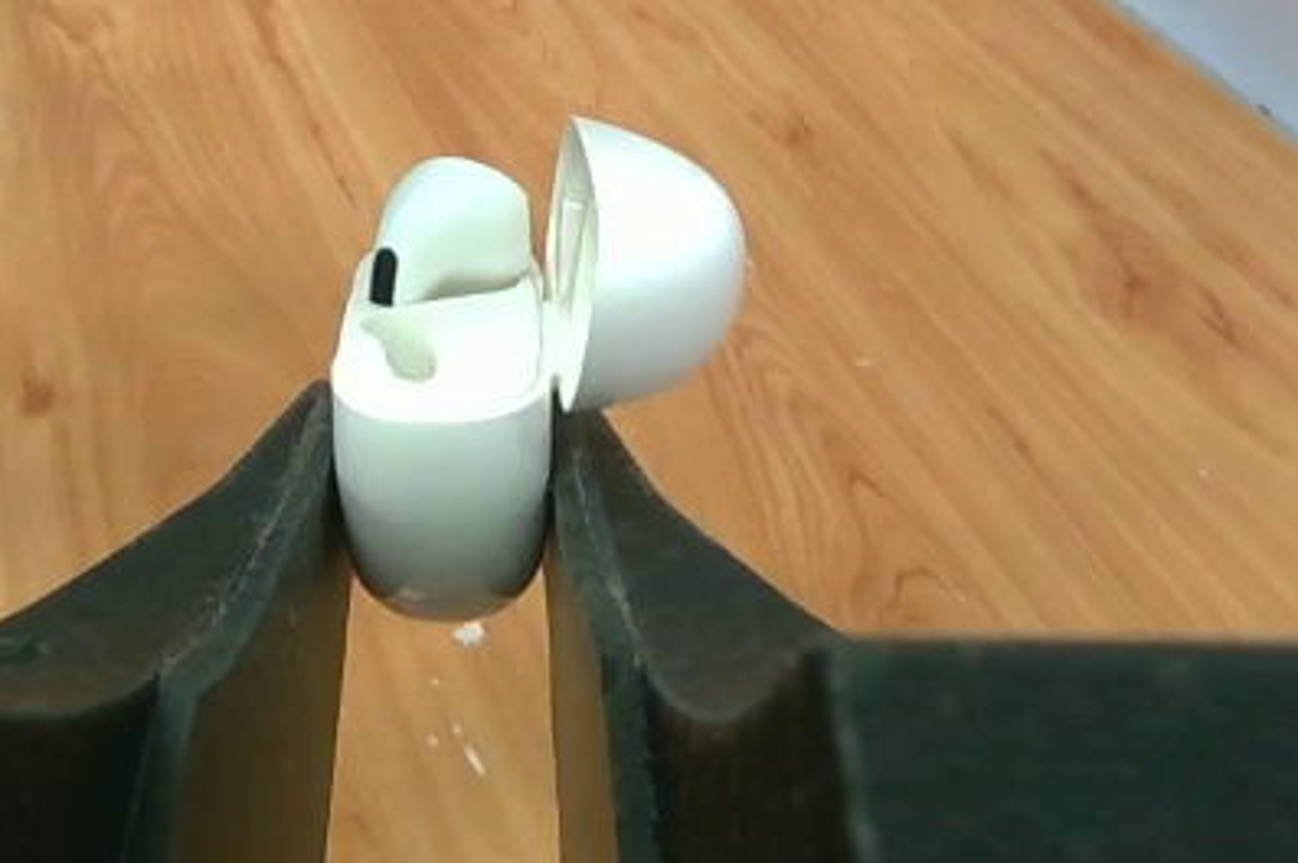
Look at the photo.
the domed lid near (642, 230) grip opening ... 19 mm
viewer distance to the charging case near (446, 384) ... 114 mm
